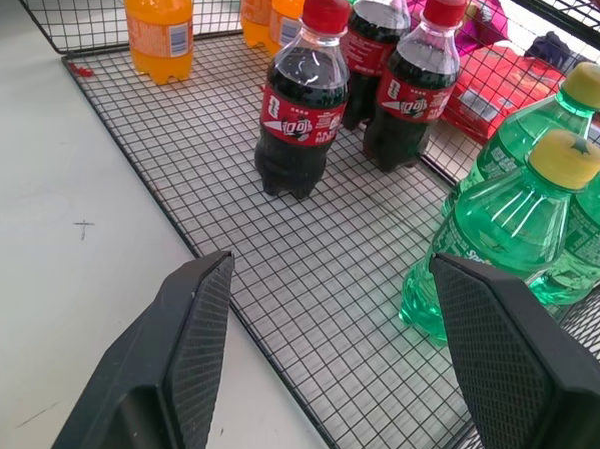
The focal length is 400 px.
the spot at <509, 434> camera depth (centimeters) = 6.7
relative depth the spot at <221, 30> wrt the spot at <94, 181> (centimeters) = 18.6
measured depth of the spot at <0, 178> (centimeters) = 30.1
shallower of the spot at <121, 130> and the spot at <279, 73> = spot at <279, 73>
distance from the spot at <121, 130> to the spot at <279, 73> (centimeters) = 17.3
the spot at <288, 225> depth from viewpoint (centimeters) = 33.0
3D dist the spot at <0, 178> to the spot at <94, 181> (centimeters) = 6.7
estimated 3D distance, the spot at <221, 30> to the spot at <509, 434> (centimeters) = 53.8
